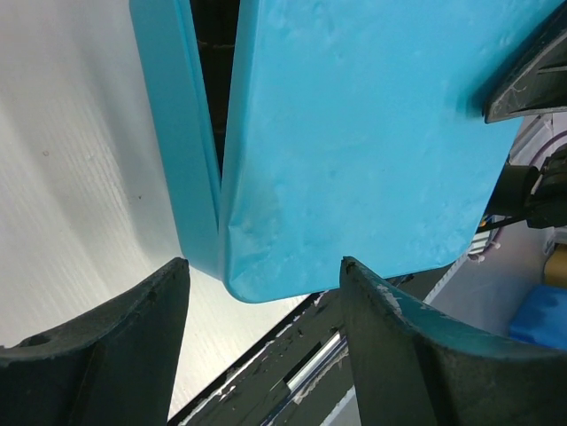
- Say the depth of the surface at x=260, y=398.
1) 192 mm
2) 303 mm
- 2
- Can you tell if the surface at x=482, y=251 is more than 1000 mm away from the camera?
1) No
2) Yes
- 1
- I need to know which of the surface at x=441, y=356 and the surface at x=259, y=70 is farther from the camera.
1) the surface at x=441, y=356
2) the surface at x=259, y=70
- 2
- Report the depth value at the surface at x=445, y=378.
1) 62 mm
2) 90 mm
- 1
